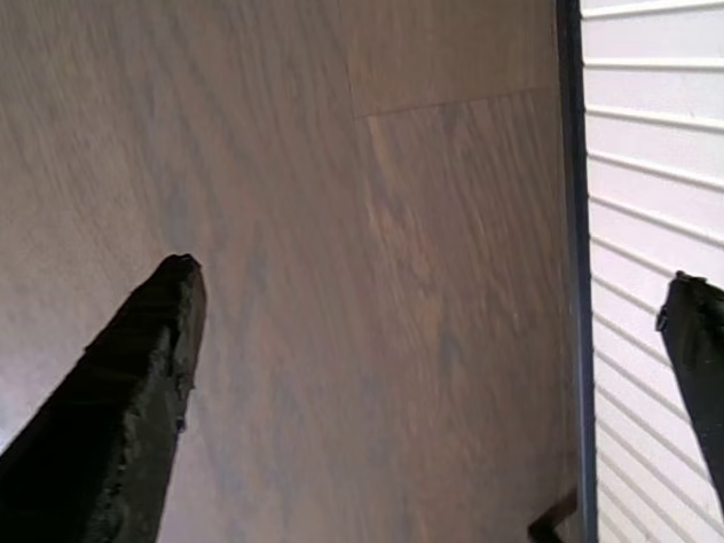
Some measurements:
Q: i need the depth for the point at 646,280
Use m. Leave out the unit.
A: 0.327
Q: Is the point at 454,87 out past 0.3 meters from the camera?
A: yes
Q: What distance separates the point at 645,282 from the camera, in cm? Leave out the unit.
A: 33.0
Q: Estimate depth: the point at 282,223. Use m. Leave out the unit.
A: 0.462
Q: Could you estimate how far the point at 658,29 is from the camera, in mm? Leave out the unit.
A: 286
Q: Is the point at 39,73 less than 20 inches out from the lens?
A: yes
